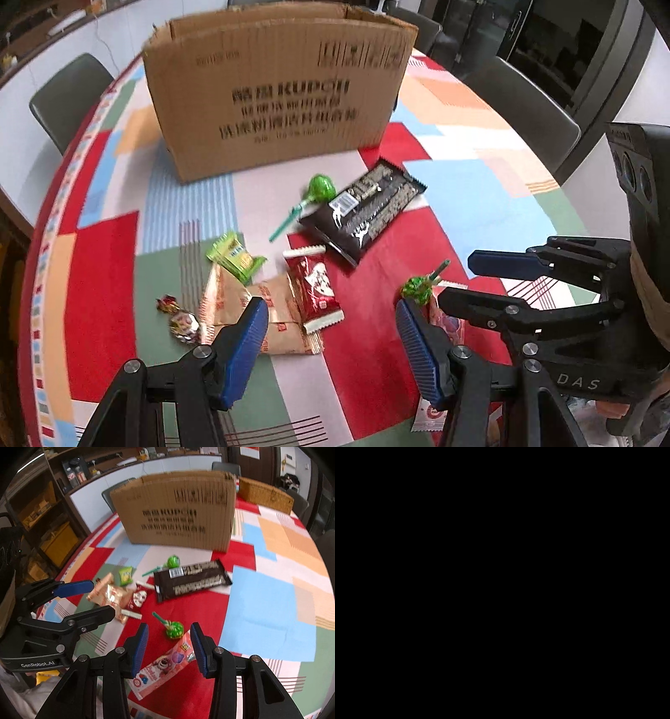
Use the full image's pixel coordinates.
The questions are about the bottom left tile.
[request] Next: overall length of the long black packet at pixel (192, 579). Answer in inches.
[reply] 5.0 inches.
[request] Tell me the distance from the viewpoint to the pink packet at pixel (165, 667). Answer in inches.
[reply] 6.0 inches.
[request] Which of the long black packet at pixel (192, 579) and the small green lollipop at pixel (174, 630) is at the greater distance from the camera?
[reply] The long black packet.
